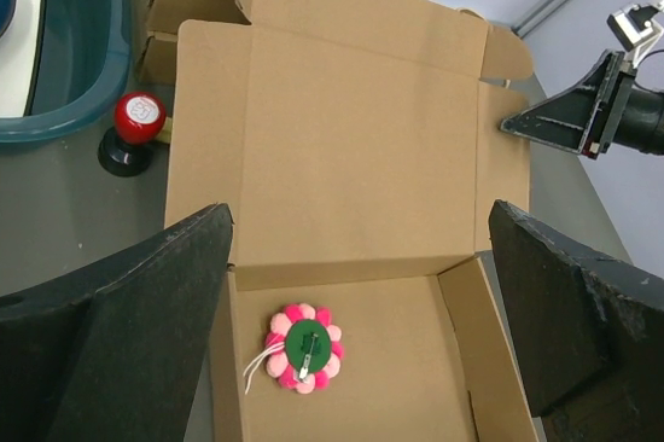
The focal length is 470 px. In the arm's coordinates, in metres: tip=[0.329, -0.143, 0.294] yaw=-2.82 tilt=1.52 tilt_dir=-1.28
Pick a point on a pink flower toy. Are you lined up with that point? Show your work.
Pink flower toy: pixel (304, 350)
Spot straight below the gripper: (167, 373)
Gap right in the image: about 0.099 m
Gap up in the image: about 0.026 m
Image right, in the arm's axes = (cos(yaw), sin(yaw)) = (cos(-2.82), sin(-2.82)) = (-0.949, -0.316)
Image up, in the arm's axes = (-sin(yaw), cos(yaw)) = (0.316, -0.949)
Move = gap right * image right + gap up * image up = 0.099 * (-0.949, -0.316) + 0.026 * (0.316, -0.949) = (-0.086, -0.056) m
New position = tip + move = (0.329, -0.143) + (-0.086, -0.056) = (0.243, -0.199) m
Length of the move = sqrt((-0.086)^2 + (-0.056)^2) = 0.103 m
Lined up (within 0.02 m)? 0.103 >= 0.02, so no
